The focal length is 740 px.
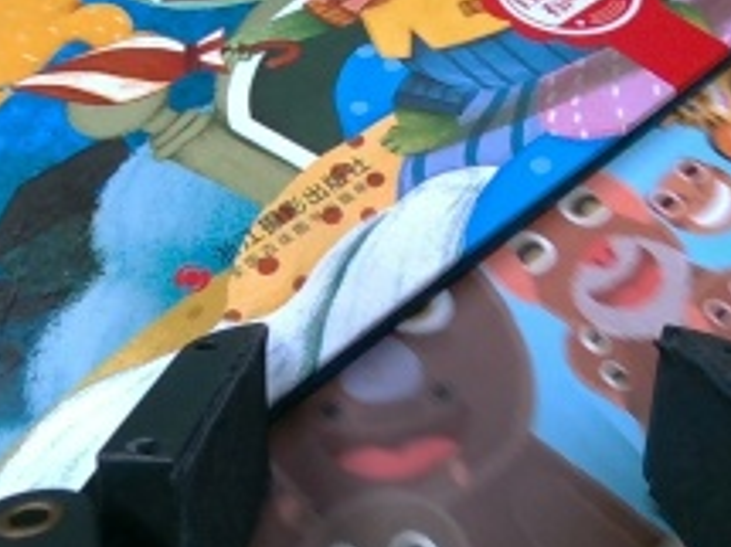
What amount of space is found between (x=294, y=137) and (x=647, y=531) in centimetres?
8.4

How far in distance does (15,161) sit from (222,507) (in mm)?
80

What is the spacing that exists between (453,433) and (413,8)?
0.093m

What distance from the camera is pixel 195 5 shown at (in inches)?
6.26

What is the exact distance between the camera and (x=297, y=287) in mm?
105

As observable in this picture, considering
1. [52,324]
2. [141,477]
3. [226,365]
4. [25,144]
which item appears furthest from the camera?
[25,144]

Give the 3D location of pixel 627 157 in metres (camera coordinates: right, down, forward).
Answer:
(0.050, -0.022, 0.140)

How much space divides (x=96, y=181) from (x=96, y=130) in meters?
0.014

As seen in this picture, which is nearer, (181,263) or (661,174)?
(181,263)

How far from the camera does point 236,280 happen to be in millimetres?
107

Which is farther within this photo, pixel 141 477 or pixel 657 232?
pixel 657 232

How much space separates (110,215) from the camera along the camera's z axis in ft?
0.381

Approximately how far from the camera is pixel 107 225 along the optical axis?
115 mm

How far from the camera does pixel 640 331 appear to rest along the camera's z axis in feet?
0.387

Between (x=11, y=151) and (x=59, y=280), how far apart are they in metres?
0.034

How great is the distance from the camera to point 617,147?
0.139 meters

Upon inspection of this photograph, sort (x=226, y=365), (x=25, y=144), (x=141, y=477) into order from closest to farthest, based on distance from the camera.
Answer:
(x=141, y=477)
(x=226, y=365)
(x=25, y=144)

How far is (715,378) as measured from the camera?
7.5cm

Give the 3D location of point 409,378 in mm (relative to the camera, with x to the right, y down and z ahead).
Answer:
(7, 17, 114)

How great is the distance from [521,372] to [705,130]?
67mm

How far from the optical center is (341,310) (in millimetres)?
103

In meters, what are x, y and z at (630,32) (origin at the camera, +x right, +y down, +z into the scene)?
(0.054, -0.049, 0.151)
